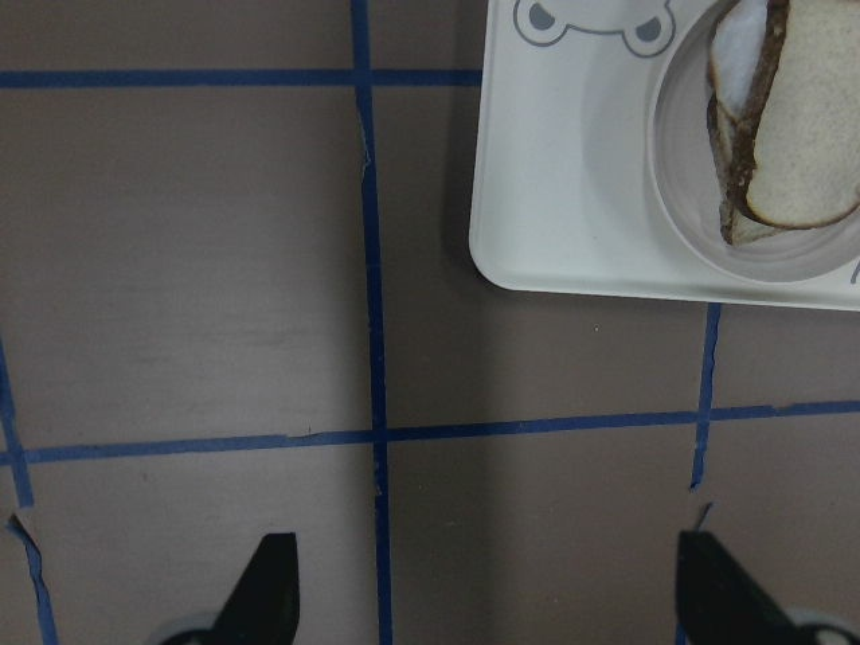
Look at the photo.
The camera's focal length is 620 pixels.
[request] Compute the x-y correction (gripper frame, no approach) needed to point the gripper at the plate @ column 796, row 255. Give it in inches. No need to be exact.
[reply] 10 to the right, then 3 up
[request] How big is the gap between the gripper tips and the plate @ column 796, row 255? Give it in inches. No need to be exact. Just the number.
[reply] 16
